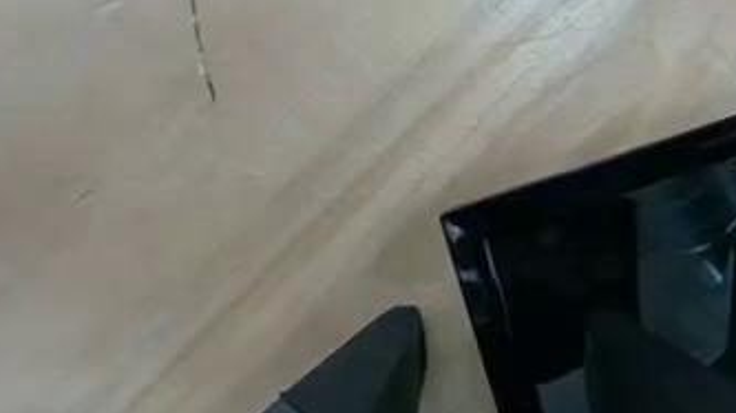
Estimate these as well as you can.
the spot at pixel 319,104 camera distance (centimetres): 10.1
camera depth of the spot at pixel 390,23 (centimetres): 10.0
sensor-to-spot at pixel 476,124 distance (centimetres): 10.4
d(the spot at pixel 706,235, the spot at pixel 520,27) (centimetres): 4.1
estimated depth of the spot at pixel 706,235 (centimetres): 10.1
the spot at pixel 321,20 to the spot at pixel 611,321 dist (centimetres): 5.8
